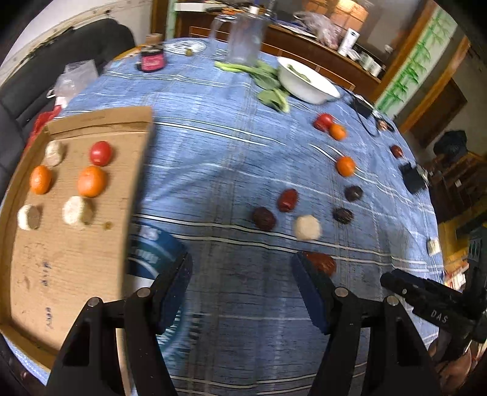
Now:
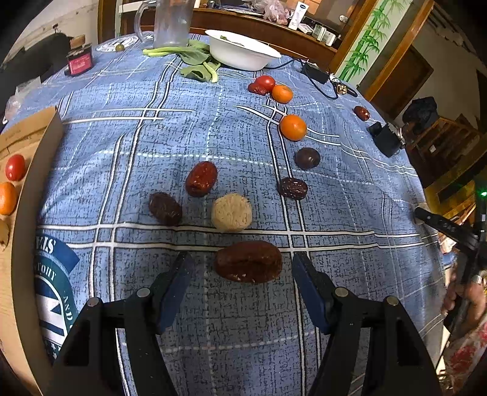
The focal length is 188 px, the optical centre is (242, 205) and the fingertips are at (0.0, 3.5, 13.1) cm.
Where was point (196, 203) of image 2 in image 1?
[282, 217]
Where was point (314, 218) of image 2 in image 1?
[354, 238]
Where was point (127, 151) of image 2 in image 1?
[232, 168]
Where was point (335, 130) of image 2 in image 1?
[374, 169]
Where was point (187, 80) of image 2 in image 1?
[266, 108]
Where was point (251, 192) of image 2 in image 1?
[317, 215]
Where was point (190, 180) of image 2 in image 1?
[280, 200]
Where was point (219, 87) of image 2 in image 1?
[293, 121]
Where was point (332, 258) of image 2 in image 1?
[361, 268]
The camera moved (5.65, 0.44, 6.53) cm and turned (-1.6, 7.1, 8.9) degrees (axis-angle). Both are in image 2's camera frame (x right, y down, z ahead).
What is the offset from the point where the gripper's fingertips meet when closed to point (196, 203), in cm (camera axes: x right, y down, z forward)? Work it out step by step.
Match in image 1: (282, 217)
Lens distortion: small
Corrected for the turn = (282, 217) rotated by (1.6, -7.1, -8.9) degrees = (259, 207)
Parallax in x = 259 − 196 = 63 px
Pixels from centre = 259 − 242 = 17 px
Depth = (focal length × move right − pixels from centre × move ahead) ÷ parallax = (188 × 5.65 − 17 × 6.53) ÷ 63 = (1062.2 − 111.01) ÷ 63 = 951.19 ÷ 63 = 15.1 cm
Right of the camera = (x − centre x) × depth ÷ focal length = (196 − 242) × 15.1 ÷ 188 = -3.7 cm
Down from the camera = (y − centre y) × depth ÷ focal length = (203 − 205) × 15.1 ÷ 188 = -0.2 cm
Offset = (right, down, depth) − fingertips = (-3.7, -0.2, 15.1) − (0.0, 3.5, 13.1) = (-3.7, -3.7, 2.0) cm
Would the fingertips close on that exact spot? no
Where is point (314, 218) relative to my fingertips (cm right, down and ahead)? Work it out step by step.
Match in image 1: (354, 238)
Lens distortion: too large to triangulate
Estimated depth ≈ 16.8 cm
Right of the camera ≈ 6.8 cm
Down from the camera ≈ 1.3 cm
Offset = (right, down, depth) − fingertips = (6.8, 1.3, 16.8) − (0.0, 3.5, 13.1) = (6.8, -2.2, 3.7) cm
Would the fingertips close on that exact spot? no
